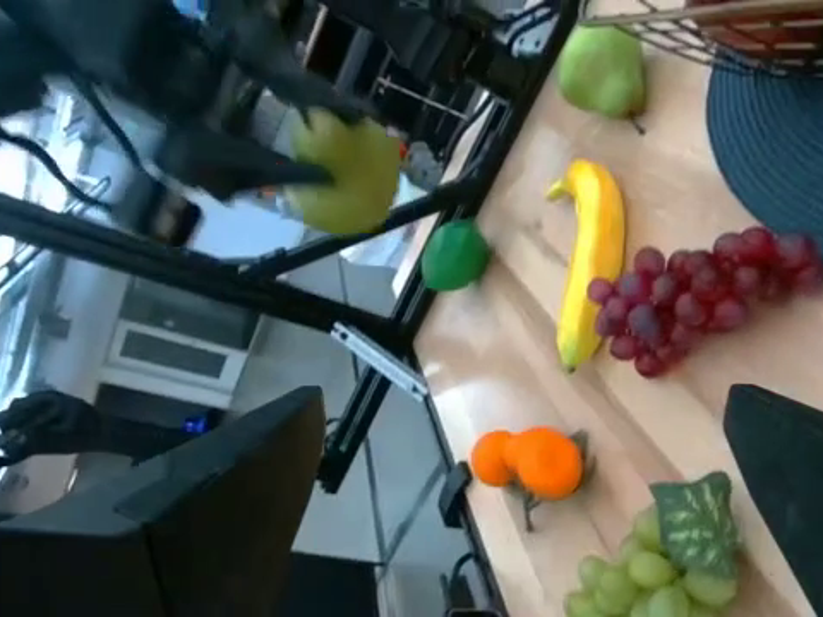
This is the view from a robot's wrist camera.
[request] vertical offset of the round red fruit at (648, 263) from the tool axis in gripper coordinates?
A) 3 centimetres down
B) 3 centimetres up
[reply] A)
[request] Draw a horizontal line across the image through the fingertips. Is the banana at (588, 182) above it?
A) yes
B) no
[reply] A)
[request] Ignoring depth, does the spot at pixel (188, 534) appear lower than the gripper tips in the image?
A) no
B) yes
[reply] B)
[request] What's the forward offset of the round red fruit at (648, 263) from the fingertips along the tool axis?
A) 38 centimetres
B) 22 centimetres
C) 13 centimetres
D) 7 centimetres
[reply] B)
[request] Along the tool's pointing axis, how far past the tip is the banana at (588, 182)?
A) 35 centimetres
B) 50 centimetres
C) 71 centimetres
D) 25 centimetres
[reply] A)
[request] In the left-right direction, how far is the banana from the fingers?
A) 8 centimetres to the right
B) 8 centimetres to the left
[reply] A)
